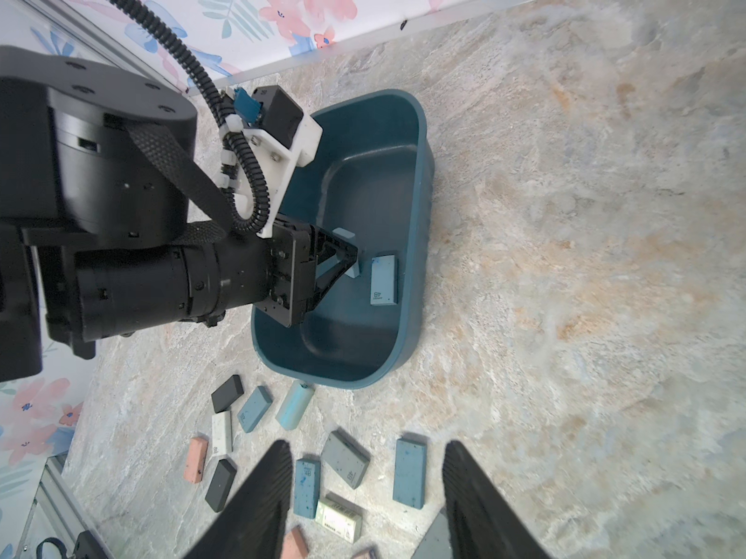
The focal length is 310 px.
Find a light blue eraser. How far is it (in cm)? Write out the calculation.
Position in the image: (257, 404)
Opposite edges: (241, 426), (266, 391)
Size in the image = √((266 - 241)² + (426 - 391)²) = 43 px
Real size ≈ 4.9 cm
Depth = focal length × real size / size in the image = 310 × 4.9 / 43 = 35.3 cm
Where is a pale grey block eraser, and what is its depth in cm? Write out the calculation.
Position in the image: (384, 262)
Opposite edges: (383, 255), (383, 304)
Size in the image = 304 - 255 = 49 px
Real size ≈ 4.5 cm
Depth = focal length × real size / size in the image = 310 × 4.5 / 49 = 28.5 cm
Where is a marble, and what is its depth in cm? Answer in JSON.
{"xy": [620, 362], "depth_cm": 21.5}
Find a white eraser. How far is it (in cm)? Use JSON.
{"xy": [223, 418], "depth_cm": 37.8}
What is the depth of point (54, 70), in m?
0.12
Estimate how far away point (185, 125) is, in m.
0.14
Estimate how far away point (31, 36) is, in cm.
51.1
